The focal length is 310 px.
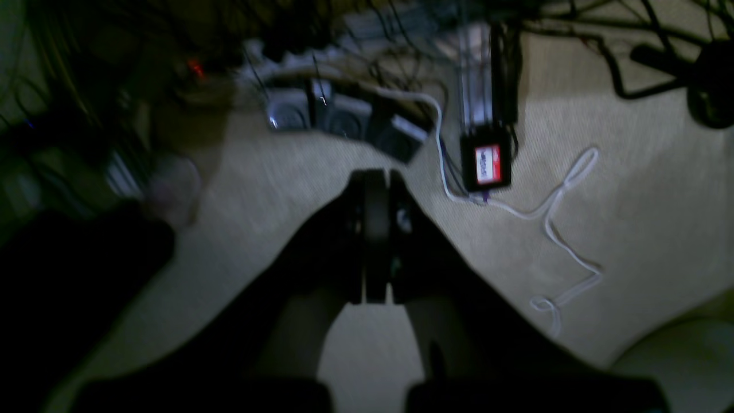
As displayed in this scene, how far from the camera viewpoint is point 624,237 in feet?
1.12

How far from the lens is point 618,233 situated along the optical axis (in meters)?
0.34
